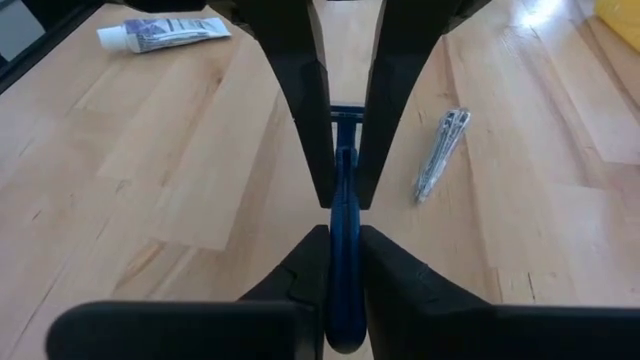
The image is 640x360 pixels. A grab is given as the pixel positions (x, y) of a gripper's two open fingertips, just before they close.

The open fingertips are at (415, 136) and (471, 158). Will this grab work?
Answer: Yes

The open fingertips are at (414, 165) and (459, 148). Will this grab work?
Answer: No

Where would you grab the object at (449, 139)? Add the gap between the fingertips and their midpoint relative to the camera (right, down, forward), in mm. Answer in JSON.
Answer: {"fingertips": [[411, 145], [464, 168]], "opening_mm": 36, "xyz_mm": [78, -16, 209]}

